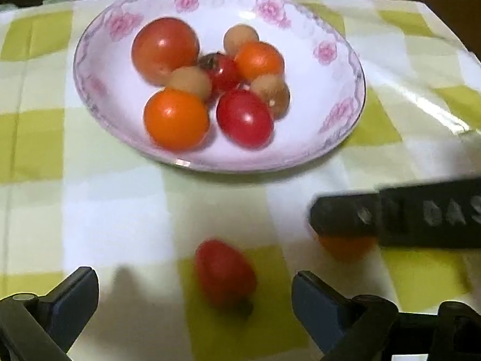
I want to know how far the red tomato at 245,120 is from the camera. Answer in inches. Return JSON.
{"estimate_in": 8.6}

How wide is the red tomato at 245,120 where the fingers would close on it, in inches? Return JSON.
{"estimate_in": 1.4}

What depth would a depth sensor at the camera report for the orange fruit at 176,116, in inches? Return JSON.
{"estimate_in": 8.0}

